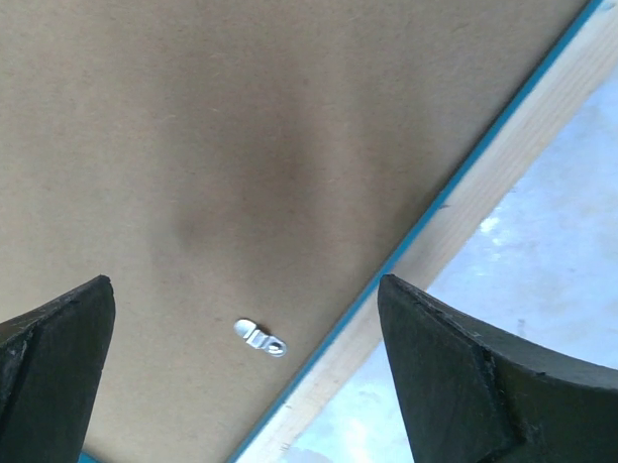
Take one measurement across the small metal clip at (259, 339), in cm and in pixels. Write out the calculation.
True size ~ 2.5 cm
Edge pixels: (235, 323), (283, 354)
Apparent size = sqrt((283 - 235)**2 + (354 - 323)**2) = 57 px
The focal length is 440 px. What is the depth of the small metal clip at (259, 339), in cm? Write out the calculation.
Distance = focal length * true size / apparent size = 440 * 2.5 / 57 = 19.3 cm
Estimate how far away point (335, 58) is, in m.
0.153
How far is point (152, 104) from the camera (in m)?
0.171
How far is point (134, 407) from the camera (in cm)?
21.8
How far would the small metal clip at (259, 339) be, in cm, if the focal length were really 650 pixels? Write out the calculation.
Distance = focal length * true size / apparent size = 650 * 2.5 / 57 = 28.5 cm
